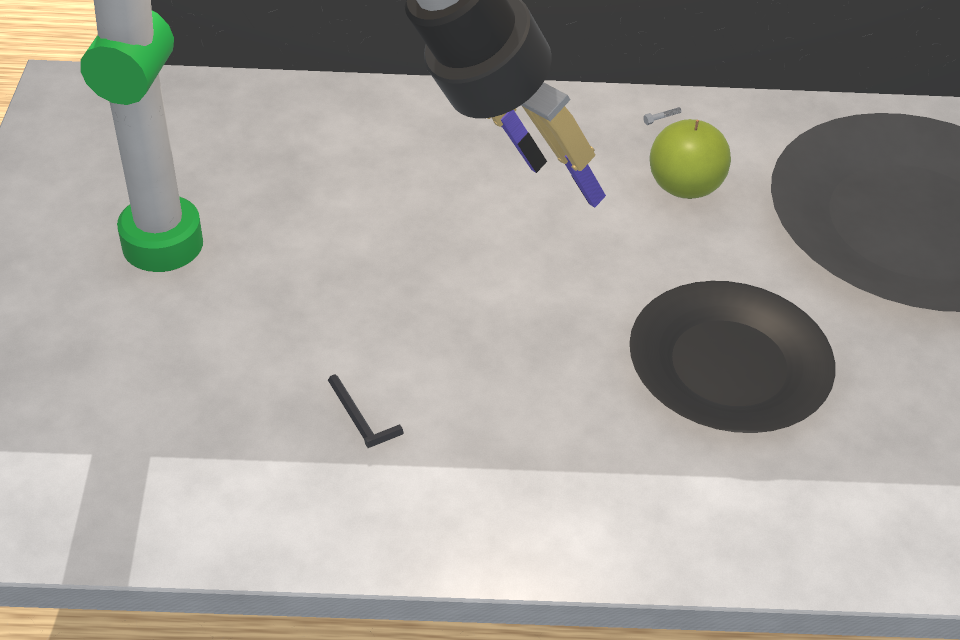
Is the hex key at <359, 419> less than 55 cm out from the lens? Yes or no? no
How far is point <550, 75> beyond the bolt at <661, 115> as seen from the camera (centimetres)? around 41.6 cm
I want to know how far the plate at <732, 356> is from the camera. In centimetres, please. around 107.8 cm
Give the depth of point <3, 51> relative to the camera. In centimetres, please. around 244.2 cm
